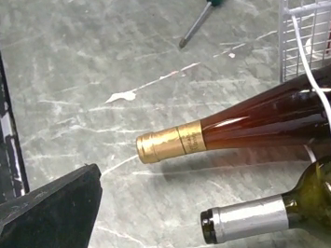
Prompt: is pixel [253, 130] behind pixel [152, 173] depth-wise
Response: no

Prompt: is pixel [33, 36] behind pixel [93, 179] depth-wise
Response: yes

Prompt: is pixel [304, 212] behind pixel [119, 234] depth-wise
Response: no

Prompt: what depth is pixel [323, 219] at
No need to be exact.
Response: around 30 centimetres

Prompt: Measure the straight-line distance from pixel [93, 179] to pixel [119, 234]. No need to be exact.
Response: around 25 centimetres

